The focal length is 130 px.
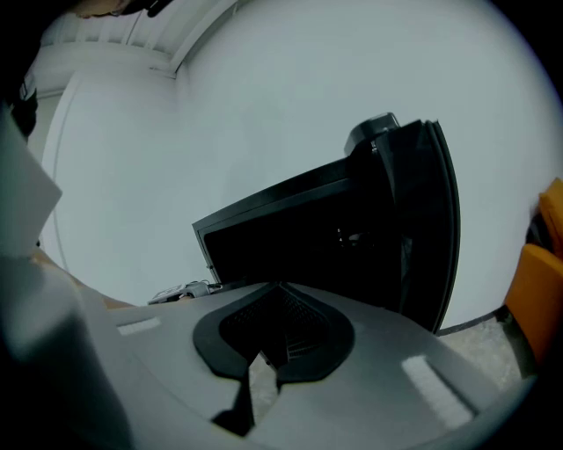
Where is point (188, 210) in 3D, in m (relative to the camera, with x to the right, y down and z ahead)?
(-0.659, -0.082, 0.817)

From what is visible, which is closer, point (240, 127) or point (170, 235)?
point (240, 127)

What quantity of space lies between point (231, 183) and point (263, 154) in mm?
259

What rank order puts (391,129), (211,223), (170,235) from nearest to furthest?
(391,129)
(211,223)
(170,235)

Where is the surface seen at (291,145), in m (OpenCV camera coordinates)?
(0.037, -0.318, 0.504)

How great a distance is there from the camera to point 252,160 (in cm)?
61.1

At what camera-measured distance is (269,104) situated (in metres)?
0.484

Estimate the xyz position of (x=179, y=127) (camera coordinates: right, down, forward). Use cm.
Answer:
(-85.0, -78.2, 79.4)

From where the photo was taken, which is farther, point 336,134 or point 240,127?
point 240,127

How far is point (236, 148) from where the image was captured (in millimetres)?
634

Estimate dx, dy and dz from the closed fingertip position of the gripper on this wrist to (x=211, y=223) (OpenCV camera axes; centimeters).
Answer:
(-13.2, -5.0, 13.4)

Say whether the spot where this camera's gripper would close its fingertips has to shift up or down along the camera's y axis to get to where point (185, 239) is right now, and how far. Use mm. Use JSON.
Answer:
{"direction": "down", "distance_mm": 64}

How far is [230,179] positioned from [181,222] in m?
0.462

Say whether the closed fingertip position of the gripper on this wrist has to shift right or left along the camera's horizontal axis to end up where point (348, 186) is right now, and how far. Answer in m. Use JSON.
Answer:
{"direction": "right", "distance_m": 0.074}

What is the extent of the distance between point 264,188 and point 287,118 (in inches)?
13.07

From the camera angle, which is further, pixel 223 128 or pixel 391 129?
pixel 223 128

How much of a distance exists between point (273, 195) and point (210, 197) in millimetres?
824

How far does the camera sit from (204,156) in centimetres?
75.6

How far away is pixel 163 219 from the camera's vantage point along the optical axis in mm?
687

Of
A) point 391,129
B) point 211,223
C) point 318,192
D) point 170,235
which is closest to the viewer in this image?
point 391,129

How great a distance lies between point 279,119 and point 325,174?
53.7cm

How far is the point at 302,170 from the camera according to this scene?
0.517 meters

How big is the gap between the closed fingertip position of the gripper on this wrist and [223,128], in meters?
0.862

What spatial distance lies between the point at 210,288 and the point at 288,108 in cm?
66.9

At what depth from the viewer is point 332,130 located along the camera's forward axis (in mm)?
417

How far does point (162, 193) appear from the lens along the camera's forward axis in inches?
27.20

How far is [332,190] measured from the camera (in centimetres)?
13.3
